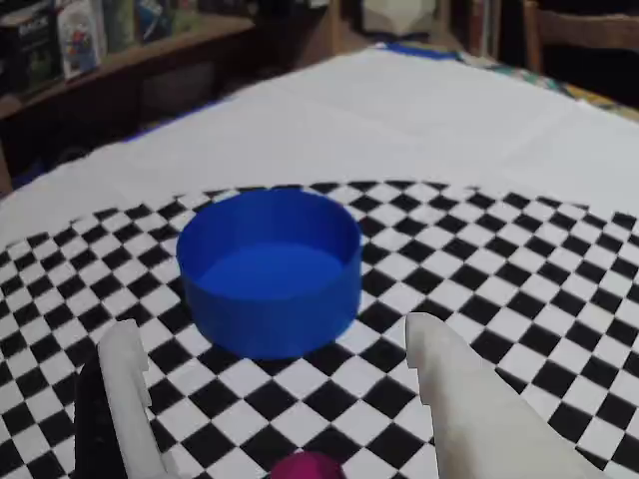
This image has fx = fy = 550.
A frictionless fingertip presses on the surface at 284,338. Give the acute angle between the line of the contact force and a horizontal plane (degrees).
0 deg

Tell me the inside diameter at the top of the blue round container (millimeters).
97 millimeters

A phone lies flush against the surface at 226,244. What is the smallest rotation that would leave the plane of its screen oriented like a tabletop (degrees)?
87 deg

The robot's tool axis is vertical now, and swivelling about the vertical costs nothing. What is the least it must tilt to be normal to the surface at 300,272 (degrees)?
1 deg

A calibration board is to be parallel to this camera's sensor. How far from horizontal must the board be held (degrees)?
54 deg

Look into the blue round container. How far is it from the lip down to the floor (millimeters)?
39 millimeters

